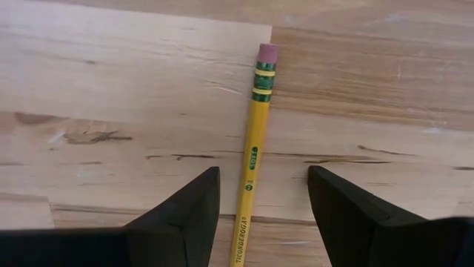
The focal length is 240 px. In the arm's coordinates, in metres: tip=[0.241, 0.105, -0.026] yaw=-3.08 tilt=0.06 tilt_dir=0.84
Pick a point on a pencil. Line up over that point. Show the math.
Pencil: at (254, 148)
Where the gripper would land: (264, 174)
Error right in the image ≈ -0.006 m
Error up in the image ≈ 0.019 m
Image right, in the arm's axes = (cos(yaw), sin(yaw)) = (cos(-3.08), sin(-3.08)) = (-0.998, -0.062)
Image up, in the arm's axes = (-sin(yaw), cos(yaw)) = (0.062, -0.998)
Move = error right × image right + error up × image up = -0.006 × (-0.998, -0.062) + 0.019 × (0.062, -0.998) = (0.007, -0.019) m
Goal = tip + move = (0.241, 0.105) + (0.007, -0.019) = (0.248, 0.086) m
Distance to move = √(0.007² + (-0.019)²) = 0.02025 m
Lined up before the move (within 0.02 m)? 0.02025 ≥ 0.02, so no
